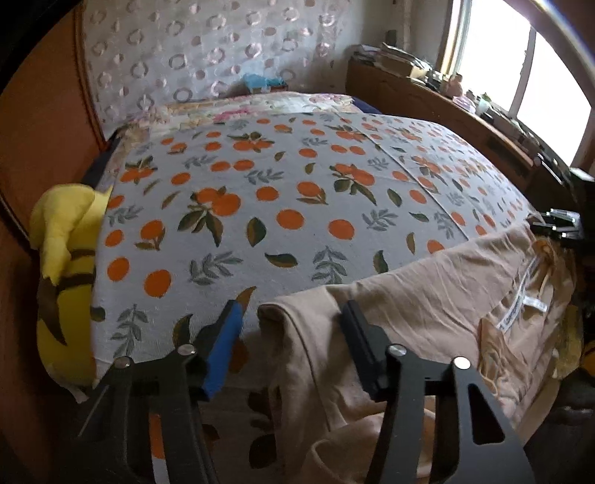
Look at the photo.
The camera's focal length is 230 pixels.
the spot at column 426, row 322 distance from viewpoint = 113 millimeters
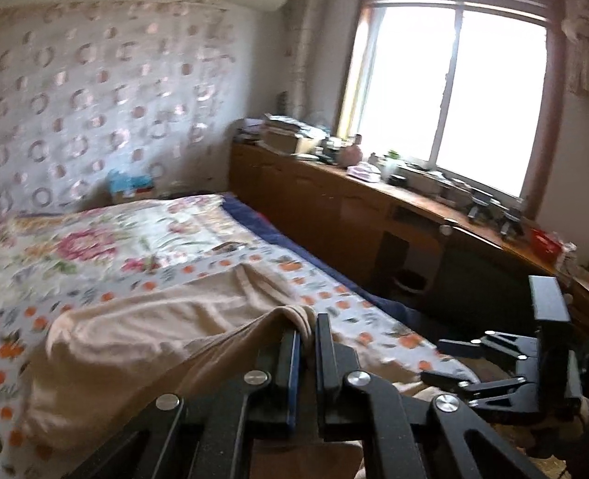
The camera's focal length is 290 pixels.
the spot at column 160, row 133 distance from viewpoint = 1759 millimeters
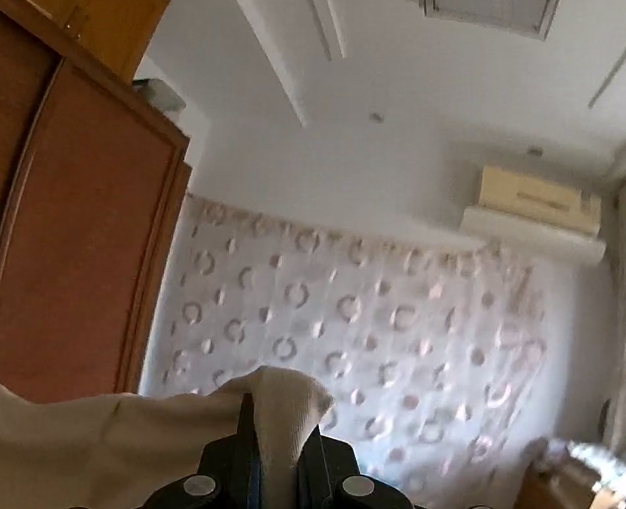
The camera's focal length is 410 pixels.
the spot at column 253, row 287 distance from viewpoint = 2280 millimeters
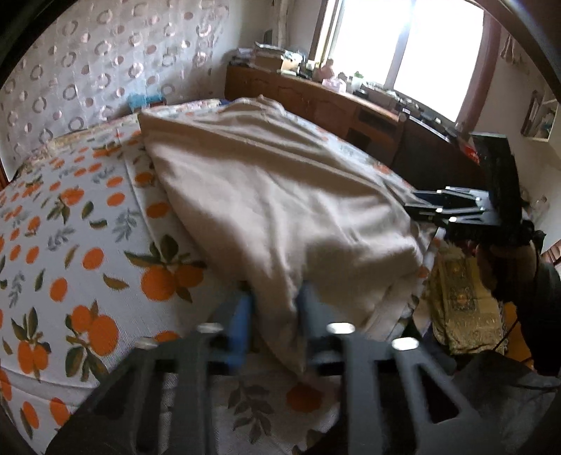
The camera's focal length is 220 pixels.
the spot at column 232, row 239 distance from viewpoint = 125 millimeters
